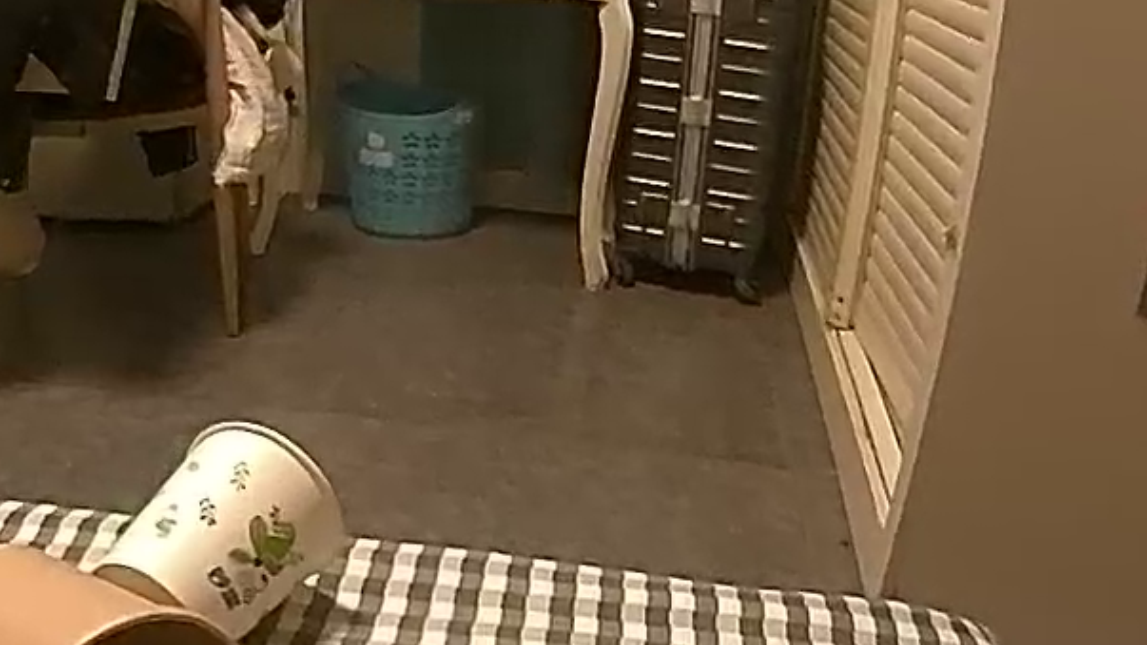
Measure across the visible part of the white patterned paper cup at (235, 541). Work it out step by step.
Real span ≈ 6.4 cm
Edges: (165, 482), (300, 596)
Apparent span = √((300 - 165)² + (596 - 482)²) = 177 px
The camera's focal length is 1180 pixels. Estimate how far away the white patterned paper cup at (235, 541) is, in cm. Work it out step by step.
Depth = focal length · real span / apparent span = 1180 · 6.4 / 177 = 42.7 cm
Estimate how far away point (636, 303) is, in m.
2.22
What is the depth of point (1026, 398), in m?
1.12
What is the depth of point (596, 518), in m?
1.53
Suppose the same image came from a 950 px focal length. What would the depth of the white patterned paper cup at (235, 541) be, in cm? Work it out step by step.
Depth = focal length · real span / apparent span = 950 · 6.4 / 177 = 34.4 cm
